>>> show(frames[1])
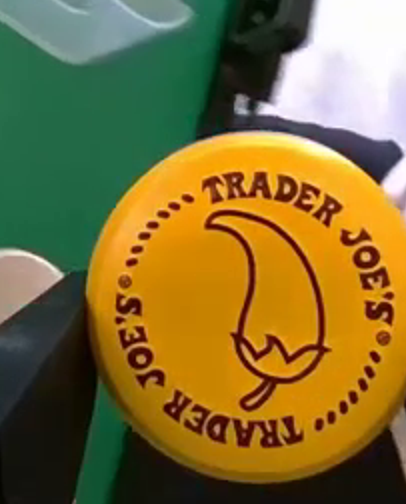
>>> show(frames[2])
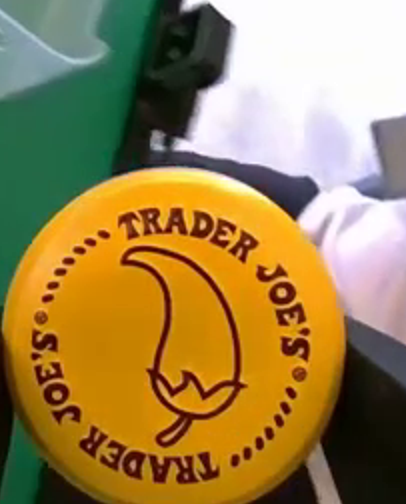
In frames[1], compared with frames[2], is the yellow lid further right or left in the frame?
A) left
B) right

B

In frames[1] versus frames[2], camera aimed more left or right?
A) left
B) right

A

